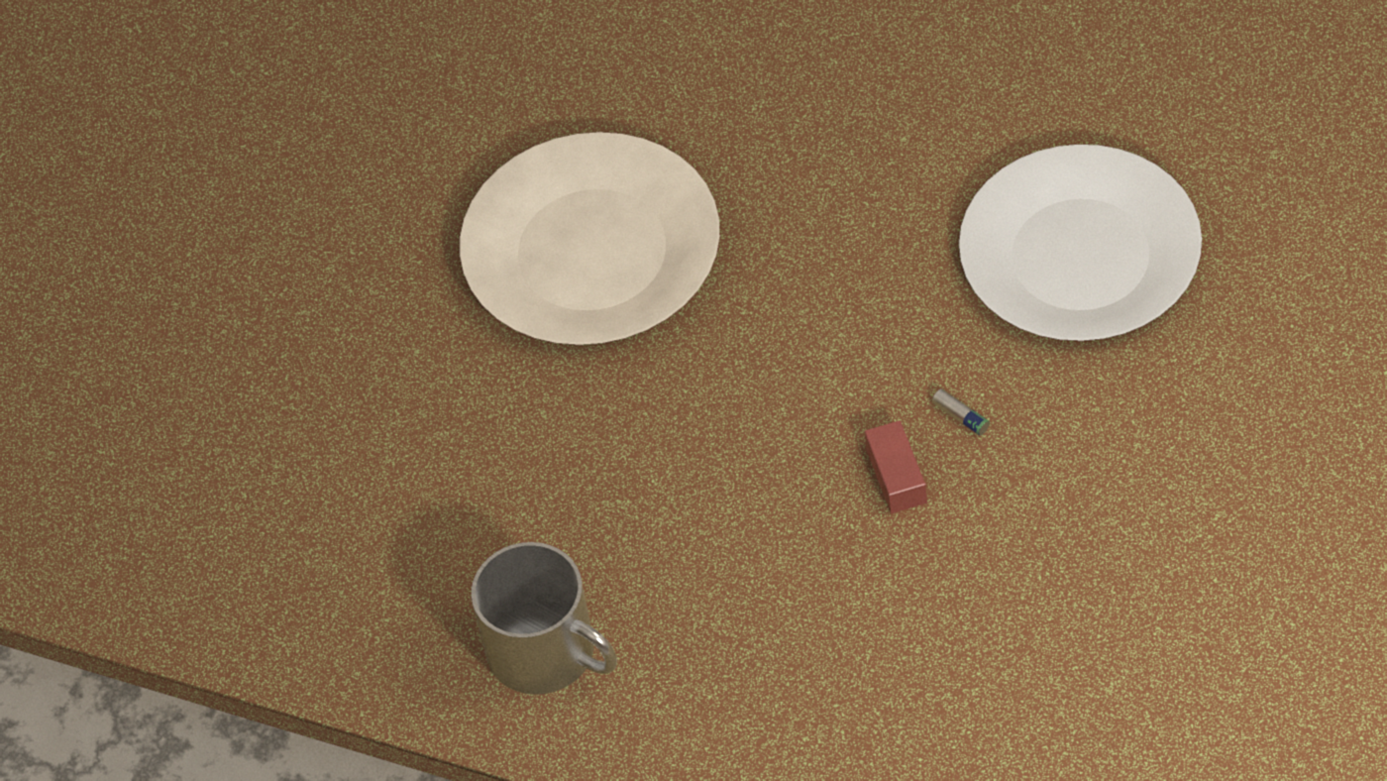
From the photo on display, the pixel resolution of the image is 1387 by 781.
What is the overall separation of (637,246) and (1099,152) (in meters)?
0.40

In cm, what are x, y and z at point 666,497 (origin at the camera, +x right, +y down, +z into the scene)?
(-2.2, 8.6, 354.5)

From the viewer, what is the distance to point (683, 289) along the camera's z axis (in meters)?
3.64

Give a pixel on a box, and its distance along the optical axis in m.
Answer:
[896, 467], 3.507 m

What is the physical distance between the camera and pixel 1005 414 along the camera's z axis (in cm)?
356.0

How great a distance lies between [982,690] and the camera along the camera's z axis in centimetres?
341.8

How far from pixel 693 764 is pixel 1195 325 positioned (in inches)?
22.35

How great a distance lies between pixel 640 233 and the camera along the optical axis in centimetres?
369.1

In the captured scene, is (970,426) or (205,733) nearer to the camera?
(970,426)

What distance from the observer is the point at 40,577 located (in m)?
3.56

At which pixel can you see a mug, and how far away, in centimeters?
(536, 619), 348.6 centimeters

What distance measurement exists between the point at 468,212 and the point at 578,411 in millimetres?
216

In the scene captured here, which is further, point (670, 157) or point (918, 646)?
point (670, 157)

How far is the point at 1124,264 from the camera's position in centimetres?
362.8

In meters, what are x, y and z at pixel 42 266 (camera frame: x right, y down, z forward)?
(-0.555, -0.106, 3.734)

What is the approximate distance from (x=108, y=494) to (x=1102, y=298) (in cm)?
83.3

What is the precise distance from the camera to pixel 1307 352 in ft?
11.71

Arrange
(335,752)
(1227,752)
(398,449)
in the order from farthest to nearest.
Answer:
(335,752) → (398,449) → (1227,752)

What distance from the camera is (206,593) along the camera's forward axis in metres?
3.53
